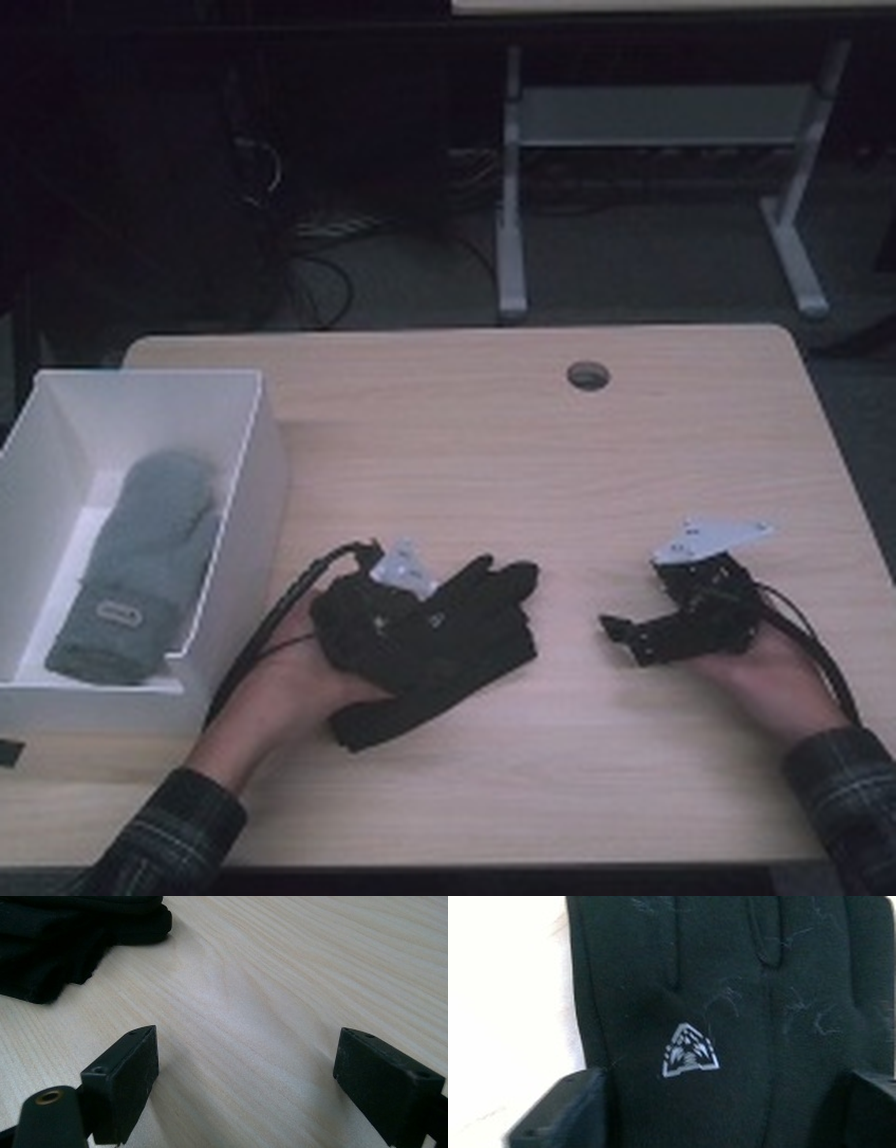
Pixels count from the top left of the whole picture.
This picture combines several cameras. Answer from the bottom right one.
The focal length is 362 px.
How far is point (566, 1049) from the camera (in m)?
0.119
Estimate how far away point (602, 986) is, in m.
0.096
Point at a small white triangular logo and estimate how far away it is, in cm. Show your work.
Location: (691, 1051)
Opposite edges: (663, 1052), (711, 1044)
Span in pixels = sqrt((711 - 663)^2 + (1052 - 1044)^2) = 49 px
Actual span ≈ 1.2 cm
Distance = focal length * actual span / span in pixels = 362 * 1.2 / 49 = 8.9 cm
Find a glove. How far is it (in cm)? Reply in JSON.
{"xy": [732, 1037], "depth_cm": 9.3}
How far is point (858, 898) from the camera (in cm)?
11.2
